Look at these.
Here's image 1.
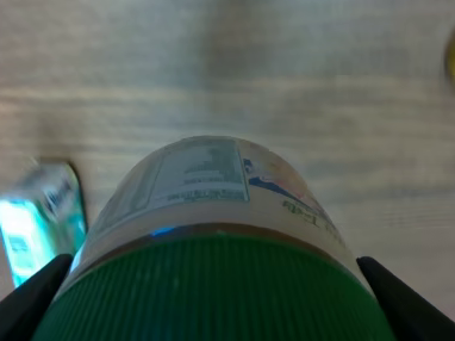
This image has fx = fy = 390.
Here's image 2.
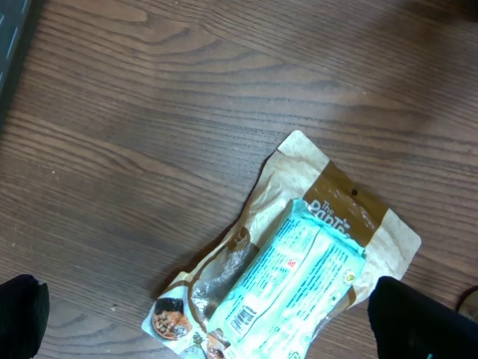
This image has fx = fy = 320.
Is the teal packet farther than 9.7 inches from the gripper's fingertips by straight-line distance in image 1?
Nope
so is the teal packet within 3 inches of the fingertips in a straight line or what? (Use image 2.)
Nope
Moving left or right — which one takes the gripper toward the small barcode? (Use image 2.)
Right
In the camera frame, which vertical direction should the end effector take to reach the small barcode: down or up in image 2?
Down
